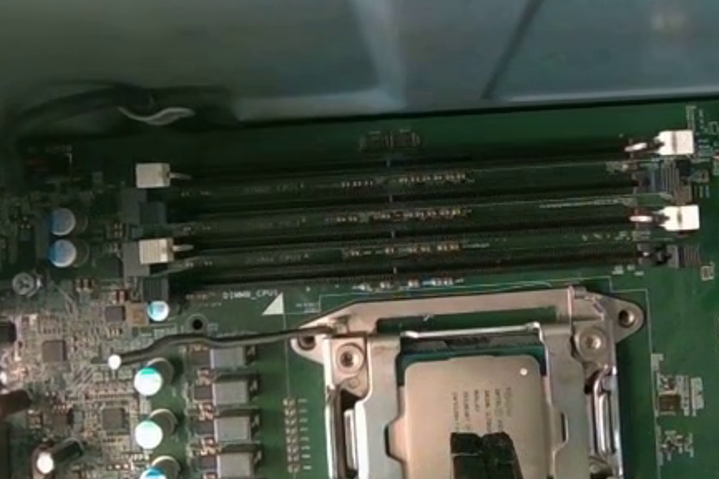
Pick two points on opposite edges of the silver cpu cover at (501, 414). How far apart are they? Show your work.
True size ≈ 8.3 cm
Opposite edges: (327, 424), (618, 408)
Apparent size = √((618 - 327)² + (424 - 408)²) = 291 px
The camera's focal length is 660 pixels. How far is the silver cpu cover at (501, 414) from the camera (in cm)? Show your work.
Distance = focal length × true size / apparent size = 660 × 8.3 / 291 = 18.8 cm
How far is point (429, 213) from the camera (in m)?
0.192
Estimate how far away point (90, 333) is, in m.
0.192
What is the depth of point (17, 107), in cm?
15.9
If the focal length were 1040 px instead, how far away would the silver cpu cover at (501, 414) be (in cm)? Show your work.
Distance = focal length × true size / apparent size = 1040 × 8.3 / 291 = 29.7 cm
